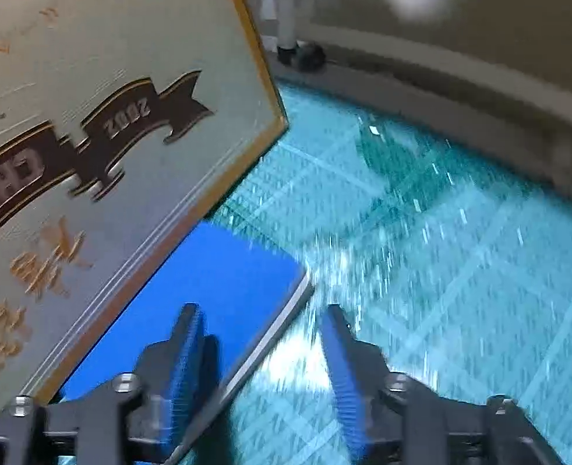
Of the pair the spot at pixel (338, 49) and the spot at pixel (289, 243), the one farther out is the spot at pixel (338, 49).
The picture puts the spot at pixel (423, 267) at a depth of one hundred four millimetres.
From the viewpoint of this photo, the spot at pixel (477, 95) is one hundred forty-seven millimetres away.
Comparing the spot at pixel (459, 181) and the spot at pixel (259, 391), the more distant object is the spot at pixel (459, 181).
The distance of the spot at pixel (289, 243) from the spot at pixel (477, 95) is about one hundred eighteen millimetres.
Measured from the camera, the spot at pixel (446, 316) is ninety-two millimetres away.
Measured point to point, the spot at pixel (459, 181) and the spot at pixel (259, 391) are ninety-eight millimetres apart.
